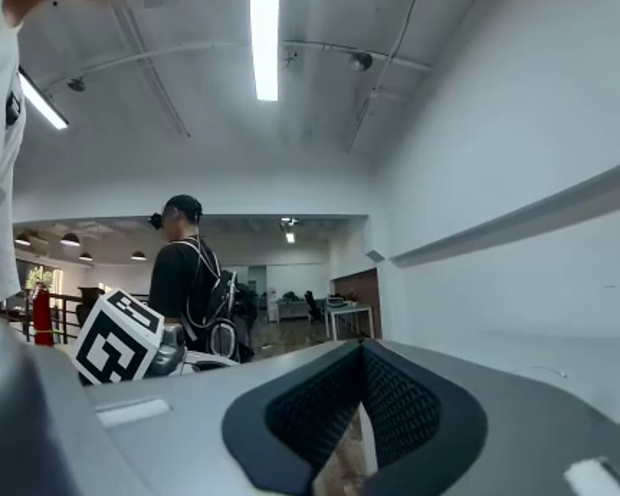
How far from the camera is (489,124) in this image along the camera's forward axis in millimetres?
947

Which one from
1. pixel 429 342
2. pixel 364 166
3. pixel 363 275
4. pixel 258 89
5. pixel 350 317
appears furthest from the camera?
pixel 350 317

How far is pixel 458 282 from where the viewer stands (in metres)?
1.59

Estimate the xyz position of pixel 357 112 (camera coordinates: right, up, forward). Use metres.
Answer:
(0.537, 1.738, 2.433)

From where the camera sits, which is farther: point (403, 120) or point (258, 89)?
point (403, 120)

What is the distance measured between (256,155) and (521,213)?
3.21m

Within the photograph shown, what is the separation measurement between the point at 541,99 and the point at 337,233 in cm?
504.8

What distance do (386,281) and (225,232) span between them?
469.2cm

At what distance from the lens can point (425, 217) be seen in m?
1.85

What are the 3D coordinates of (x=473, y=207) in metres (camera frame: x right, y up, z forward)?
(1.115, 0.274, 1.192)

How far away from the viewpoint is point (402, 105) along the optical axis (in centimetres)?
208.7

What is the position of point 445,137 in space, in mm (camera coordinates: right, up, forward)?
(1093, 941, 1435)

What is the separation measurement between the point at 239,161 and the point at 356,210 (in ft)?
6.00

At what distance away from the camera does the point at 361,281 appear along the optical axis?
4514 mm

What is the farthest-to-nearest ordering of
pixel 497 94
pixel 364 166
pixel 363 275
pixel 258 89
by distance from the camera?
pixel 363 275 > pixel 364 166 > pixel 258 89 > pixel 497 94

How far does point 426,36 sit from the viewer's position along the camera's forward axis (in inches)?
46.76

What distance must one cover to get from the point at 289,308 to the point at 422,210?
466.2 cm

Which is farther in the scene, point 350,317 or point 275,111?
point 350,317

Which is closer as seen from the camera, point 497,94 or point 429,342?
point 497,94

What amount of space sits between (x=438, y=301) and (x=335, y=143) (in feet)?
8.94

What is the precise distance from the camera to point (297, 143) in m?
3.15

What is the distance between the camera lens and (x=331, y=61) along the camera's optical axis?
1766 millimetres

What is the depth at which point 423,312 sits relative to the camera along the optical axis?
2.19 m
